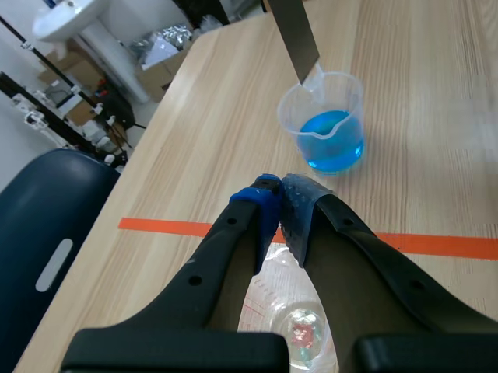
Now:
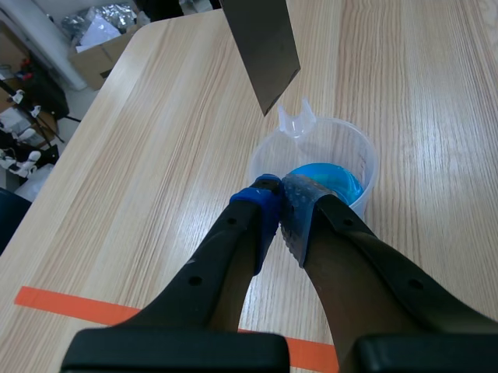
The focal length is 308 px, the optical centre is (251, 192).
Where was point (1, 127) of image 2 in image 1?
[84, 136]
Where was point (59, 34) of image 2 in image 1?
[128, 56]
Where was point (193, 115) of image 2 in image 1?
[240, 95]
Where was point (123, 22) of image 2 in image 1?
[180, 41]
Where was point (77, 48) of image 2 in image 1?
[142, 66]
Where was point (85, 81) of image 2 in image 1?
[148, 94]
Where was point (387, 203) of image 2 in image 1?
[385, 138]
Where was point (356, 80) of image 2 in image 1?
[368, 55]
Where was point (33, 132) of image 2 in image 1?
[107, 140]
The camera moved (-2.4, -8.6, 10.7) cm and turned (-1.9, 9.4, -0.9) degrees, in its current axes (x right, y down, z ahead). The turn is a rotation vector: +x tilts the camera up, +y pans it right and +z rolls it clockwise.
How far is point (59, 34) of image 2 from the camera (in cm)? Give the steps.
Match in image 1: (128, 56)
Lens distortion: small
Without the rotation = (128, 56) rotated by (1.9, -9.4, 0.9) degrees = (65, 29)
Shift in x = 65 - 59 = 6 px, too small to triangulate
Estimated depth ≈ 192.7 cm
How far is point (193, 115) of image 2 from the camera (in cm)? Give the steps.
Match in image 1: (240, 95)
Lens distortion: small
Without the rotation = (240, 95) rotated by (1.9, -9.4, 0.9) degrees = (190, 81)
Shift in y = 81 - 115 = -34 px
Pixels from centre = 81 - 192 = -111 px
Depth = (focal length * move down - pixels from centre * move ahead) / shift = (308 * (-8.6) - (-111) * 10.7) / (-34) = (-2648.8 - (-1187.7)) / (-34) = -1461.1 / (-34) = 43.0 cm
